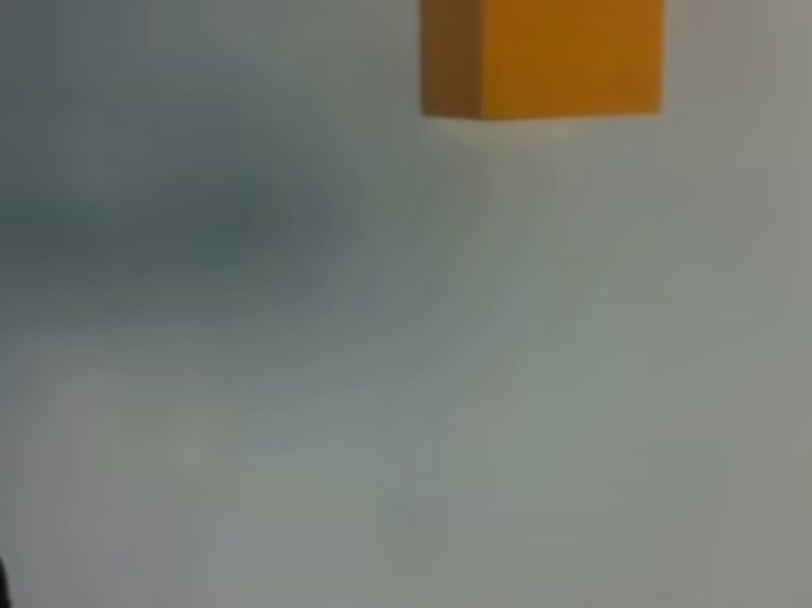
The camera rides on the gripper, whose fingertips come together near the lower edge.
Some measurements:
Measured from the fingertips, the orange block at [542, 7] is 6.8 inches away.
